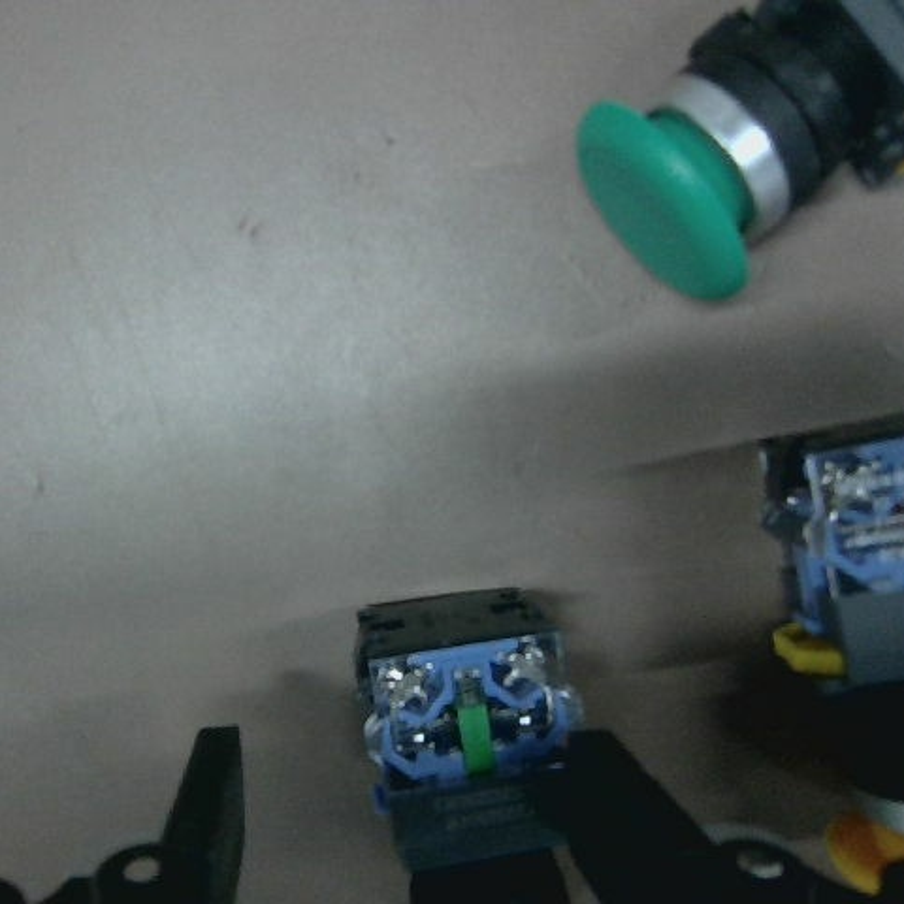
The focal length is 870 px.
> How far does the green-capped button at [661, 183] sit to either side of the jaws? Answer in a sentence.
Seen from the wrist camera, the green-capped button at [661, 183] is offset from the fingertips by 0.036 m right.
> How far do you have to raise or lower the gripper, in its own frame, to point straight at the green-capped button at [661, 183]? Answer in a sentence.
Aligning the fingers with the green-capped button at [661, 183], as seen in the wrist camera, takes a vertical move of 0.101 m up.
